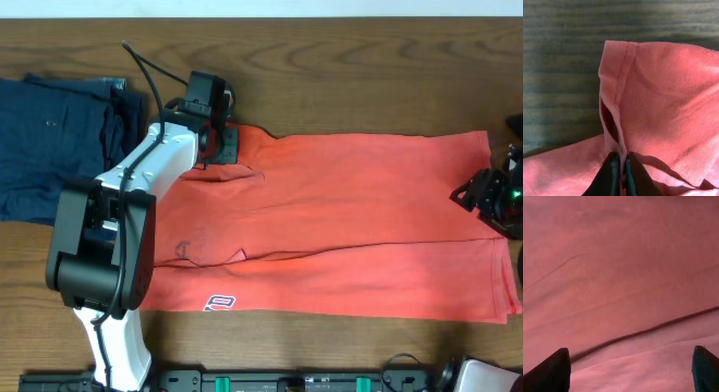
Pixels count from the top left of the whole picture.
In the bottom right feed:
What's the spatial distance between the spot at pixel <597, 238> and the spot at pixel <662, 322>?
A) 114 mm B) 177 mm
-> A
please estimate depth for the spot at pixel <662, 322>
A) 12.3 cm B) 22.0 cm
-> B
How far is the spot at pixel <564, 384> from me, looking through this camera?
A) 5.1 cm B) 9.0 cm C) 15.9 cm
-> B
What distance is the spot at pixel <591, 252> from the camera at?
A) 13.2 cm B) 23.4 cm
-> B
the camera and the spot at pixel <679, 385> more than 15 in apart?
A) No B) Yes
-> A
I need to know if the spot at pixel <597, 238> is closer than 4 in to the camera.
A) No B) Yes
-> A
